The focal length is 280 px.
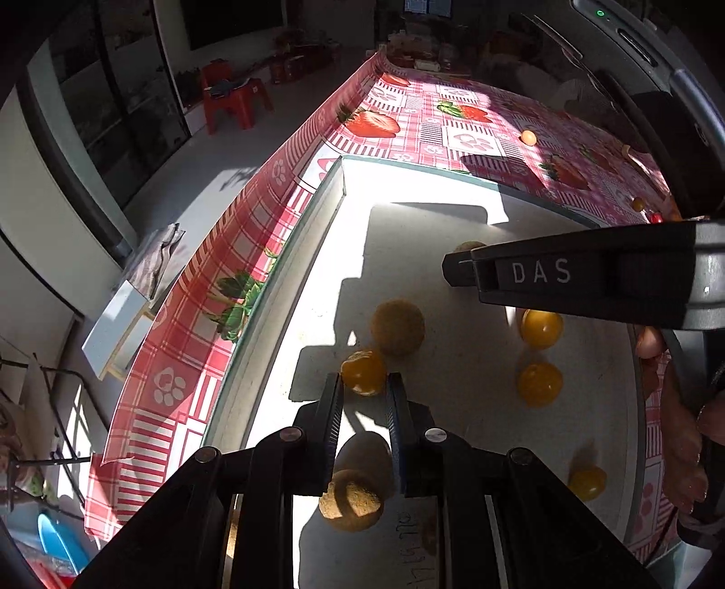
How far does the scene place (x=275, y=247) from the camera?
16.5 cm

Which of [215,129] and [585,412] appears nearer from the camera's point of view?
[585,412]

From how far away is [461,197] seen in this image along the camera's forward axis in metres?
0.179

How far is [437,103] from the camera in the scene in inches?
13.17

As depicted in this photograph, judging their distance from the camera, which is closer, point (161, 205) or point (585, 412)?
point (585, 412)

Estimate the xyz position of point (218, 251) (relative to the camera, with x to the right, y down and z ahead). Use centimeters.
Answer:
(-7.4, -3.0, 12.5)

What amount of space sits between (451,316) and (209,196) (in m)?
1.327

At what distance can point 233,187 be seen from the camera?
3.647 ft

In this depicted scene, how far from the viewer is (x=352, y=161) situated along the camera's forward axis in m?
0.174

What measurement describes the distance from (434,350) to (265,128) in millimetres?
1881

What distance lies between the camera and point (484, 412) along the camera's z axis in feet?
0.399

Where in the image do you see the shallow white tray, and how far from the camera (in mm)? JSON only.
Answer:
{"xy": [326, 200], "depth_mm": 167}

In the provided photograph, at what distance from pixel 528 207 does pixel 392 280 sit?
0.383 feet

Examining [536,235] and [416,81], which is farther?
[416,81]

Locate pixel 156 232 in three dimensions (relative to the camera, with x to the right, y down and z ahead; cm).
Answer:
(-94.2, -34.8, 97.0)

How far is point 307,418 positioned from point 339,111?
28.9cm

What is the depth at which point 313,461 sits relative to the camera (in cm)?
6.9

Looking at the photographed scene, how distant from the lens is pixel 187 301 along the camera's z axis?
109 millimetres
